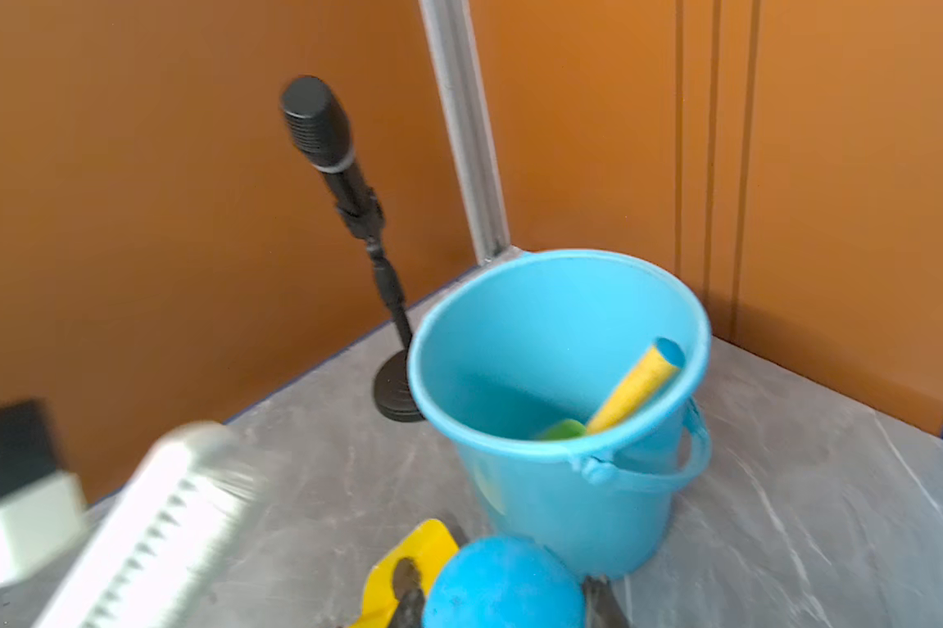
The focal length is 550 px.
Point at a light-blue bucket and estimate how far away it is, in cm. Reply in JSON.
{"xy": [530, 342], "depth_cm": 49.1}
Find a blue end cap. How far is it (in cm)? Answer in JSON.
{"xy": [503, 612], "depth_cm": 7.8}
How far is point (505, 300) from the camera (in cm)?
47.0
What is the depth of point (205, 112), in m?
0.591
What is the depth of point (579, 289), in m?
0.473
